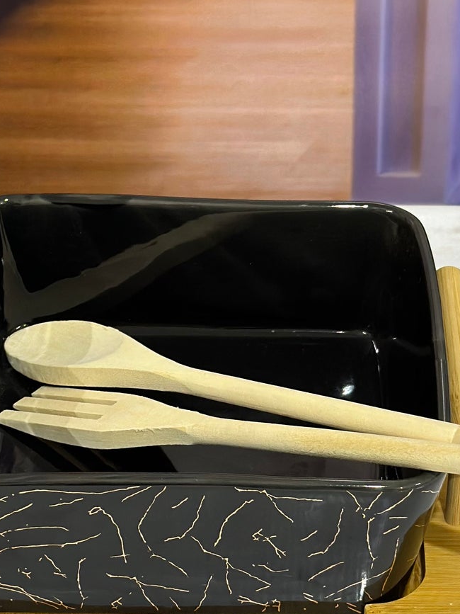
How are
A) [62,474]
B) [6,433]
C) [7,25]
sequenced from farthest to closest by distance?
[7,25] → [6,433] → [62,474]

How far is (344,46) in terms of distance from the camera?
4.48 feet

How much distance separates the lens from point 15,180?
1.46m

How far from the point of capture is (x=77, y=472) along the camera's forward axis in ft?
2.18

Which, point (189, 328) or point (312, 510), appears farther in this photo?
point (189, 328)

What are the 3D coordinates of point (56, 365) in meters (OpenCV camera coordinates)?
(-0.10, 0.03, 0.70)

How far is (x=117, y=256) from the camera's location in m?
0.77

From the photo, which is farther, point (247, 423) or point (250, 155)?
point (250, 155)

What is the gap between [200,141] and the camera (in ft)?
4.68

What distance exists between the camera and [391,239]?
0.74m

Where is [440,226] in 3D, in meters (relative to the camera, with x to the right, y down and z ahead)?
(0.16, -0.06, 0.99)

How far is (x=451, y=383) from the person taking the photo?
2.23 feet

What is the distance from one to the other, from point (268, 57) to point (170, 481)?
90 cm

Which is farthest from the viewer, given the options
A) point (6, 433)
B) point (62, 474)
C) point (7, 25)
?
point (7, 25)

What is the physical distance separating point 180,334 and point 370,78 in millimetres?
689

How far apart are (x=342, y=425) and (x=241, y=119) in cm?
83

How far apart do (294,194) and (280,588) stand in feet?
3.03

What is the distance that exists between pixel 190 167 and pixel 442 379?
863 mm

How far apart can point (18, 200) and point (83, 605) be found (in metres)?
0.26

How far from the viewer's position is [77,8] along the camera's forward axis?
1.32 metres

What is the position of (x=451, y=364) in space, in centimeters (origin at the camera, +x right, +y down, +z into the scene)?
(12, 3, 69)

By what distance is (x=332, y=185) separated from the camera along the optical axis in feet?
4.83
